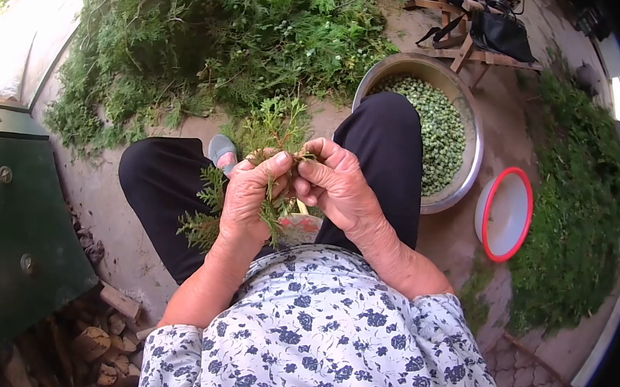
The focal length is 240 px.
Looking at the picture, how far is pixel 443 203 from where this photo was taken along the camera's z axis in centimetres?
63.6

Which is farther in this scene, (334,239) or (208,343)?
(334,239)

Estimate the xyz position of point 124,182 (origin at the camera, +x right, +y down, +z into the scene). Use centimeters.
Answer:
(-29.0, -1.4, 29.3)

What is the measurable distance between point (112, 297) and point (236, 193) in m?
0.994

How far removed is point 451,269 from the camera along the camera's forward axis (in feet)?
2.749

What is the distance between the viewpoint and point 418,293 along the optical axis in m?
0.284

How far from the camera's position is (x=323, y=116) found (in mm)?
721

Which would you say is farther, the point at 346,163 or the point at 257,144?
the point at 257,144

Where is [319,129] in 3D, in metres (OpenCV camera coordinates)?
(0.033, -0.198, 0.726)

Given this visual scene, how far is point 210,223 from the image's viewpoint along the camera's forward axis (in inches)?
10.41

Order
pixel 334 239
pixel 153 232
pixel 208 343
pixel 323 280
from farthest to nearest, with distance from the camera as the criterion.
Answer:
pixel 334 239
pixel 153 232
pixel 323 280
pixel 208 343

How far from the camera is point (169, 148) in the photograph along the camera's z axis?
1.048 feet

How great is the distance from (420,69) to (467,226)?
2.082 ft

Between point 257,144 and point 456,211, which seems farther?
point 456,211

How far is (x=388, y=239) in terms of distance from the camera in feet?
0.916

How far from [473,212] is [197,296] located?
99.4 cm

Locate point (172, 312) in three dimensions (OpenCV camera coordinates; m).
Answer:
(-0.178, 0.163, 0.253)

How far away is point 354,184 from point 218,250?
0.169 m

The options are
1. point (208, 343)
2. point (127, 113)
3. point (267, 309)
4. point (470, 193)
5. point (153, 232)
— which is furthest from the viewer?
point (470, 193)

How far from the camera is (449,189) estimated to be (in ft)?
2.209

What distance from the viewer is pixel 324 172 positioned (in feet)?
0.863

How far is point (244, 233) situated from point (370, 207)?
0.144 m

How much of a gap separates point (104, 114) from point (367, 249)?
102.3 centimetres
